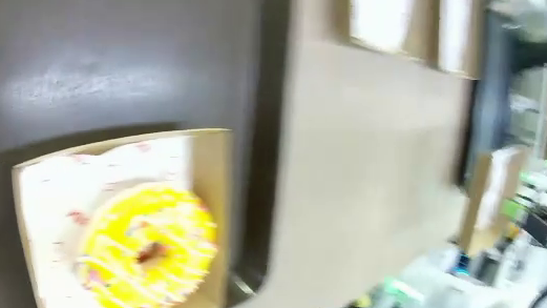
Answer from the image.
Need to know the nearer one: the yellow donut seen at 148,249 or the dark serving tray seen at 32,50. the dark serving tray
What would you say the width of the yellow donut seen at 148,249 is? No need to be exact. roughly 9 centimeters
